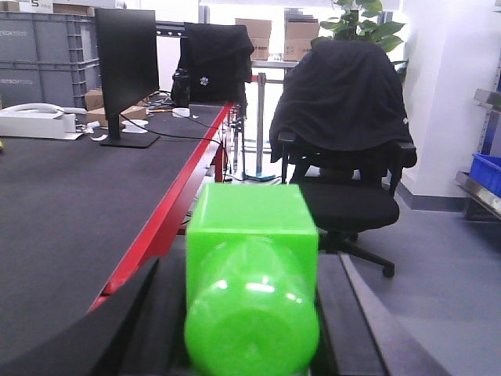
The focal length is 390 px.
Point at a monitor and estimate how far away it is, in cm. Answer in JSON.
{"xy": [126, 70], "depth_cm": 127.9}
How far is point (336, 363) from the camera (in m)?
0.074
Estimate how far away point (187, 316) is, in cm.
8.6
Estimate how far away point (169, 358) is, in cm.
8.0
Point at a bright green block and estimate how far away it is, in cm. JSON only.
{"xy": [252, 236], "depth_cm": 9.2}
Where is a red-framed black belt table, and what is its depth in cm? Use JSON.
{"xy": [71, 212], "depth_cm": 87.9}
